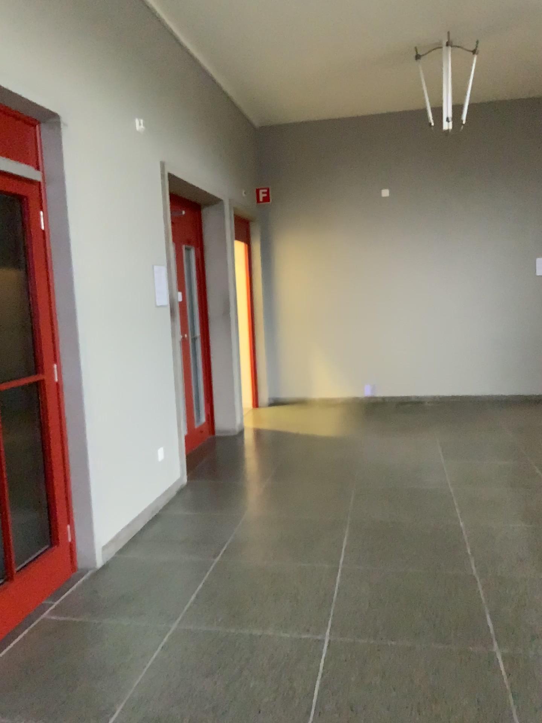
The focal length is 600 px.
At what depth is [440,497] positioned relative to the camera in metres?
4.16

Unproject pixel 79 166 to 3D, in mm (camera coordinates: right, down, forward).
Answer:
(-1032, -1011, 3271)

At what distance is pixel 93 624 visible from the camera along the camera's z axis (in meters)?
2.73

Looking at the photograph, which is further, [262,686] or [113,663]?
[113,663]

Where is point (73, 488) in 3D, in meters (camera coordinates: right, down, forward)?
(-1.05, 0.72, 3.23)

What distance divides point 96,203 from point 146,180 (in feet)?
2.93

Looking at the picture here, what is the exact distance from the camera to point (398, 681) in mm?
2262

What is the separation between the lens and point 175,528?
382cm

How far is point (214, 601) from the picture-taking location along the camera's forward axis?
2.88m

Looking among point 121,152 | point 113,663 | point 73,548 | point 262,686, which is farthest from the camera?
point 121,152

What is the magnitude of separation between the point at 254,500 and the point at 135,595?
1.43 metres

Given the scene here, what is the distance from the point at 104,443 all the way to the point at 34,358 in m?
0.68

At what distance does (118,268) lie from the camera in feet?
12.4

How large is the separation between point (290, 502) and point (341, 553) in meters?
0.87

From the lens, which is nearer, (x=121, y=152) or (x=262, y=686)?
(x=262, y=686)

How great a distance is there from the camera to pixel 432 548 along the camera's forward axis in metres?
3.38

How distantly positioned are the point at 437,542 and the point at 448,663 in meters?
1.14

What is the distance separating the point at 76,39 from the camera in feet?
10.8

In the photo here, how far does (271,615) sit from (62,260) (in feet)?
6.61

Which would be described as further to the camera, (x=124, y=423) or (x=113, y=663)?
(x=124, y=423)

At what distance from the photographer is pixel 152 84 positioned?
4.41 metres

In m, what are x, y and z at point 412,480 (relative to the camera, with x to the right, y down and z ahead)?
(1.07, 0.95, 4.54)

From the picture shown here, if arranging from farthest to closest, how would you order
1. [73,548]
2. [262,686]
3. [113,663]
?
1. [73,548]
2. [113,663]
3. [262,686]
